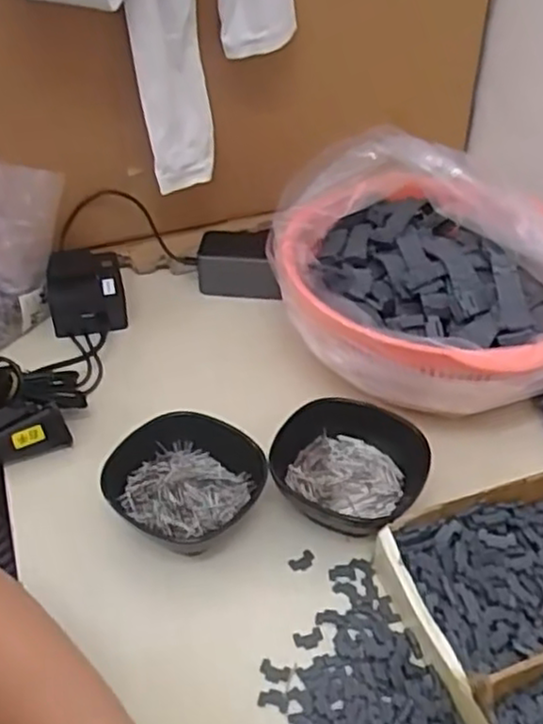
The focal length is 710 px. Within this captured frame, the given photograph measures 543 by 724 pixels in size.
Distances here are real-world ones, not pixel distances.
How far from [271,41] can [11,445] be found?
0.42m

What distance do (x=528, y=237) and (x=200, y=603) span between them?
37.4cm

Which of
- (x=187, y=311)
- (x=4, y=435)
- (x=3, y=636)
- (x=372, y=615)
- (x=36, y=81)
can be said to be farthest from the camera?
(x=187, y=311)

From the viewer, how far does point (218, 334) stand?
712 millimetres

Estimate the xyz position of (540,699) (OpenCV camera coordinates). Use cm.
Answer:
(14.2, 17.8, 39.4)

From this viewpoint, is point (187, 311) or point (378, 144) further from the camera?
point (187, 311)

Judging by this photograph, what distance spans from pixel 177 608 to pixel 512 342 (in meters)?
0.30

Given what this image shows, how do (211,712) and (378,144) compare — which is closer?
(211,712)

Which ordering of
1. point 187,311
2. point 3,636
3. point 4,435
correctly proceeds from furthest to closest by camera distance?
point 187,311 → point 4,435 → point 3,636

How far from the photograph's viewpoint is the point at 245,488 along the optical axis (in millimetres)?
525

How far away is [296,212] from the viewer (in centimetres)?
64.0

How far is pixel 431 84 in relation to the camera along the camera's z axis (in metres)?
1.04

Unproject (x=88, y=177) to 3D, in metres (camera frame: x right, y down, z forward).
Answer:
(-0.181, -0.183, 0.693)

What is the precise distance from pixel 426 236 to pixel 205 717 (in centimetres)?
42.9

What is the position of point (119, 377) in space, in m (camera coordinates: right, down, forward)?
(-0.143, 0.014, 0.665)

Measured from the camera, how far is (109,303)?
66.9cm

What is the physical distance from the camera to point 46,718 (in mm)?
343

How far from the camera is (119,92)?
2.008ft

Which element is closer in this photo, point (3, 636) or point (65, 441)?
point (3, 636)

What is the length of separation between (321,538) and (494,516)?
0.12m

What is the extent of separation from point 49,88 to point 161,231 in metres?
0.20

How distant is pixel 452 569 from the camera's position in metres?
0.48

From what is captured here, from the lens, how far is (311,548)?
0.52m
